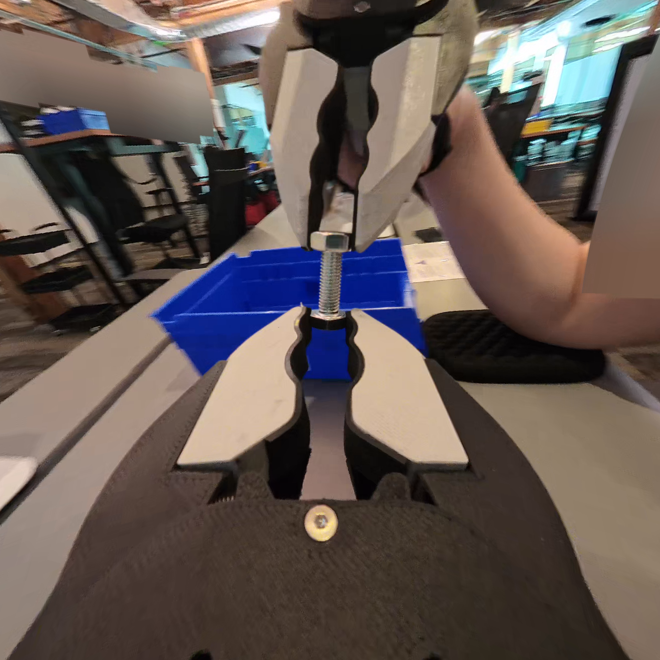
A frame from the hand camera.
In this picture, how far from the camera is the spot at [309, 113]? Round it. 12 cm
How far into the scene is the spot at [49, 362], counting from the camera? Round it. 181 cm
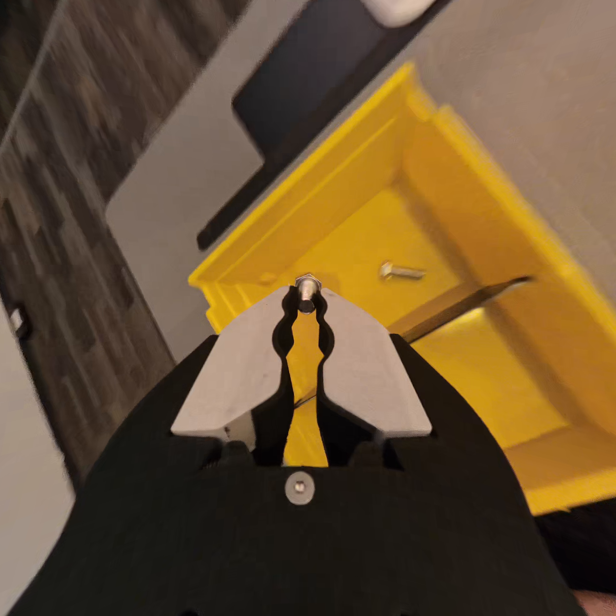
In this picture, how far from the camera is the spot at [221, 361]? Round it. 8 cm
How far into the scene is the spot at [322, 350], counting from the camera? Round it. 11 cm
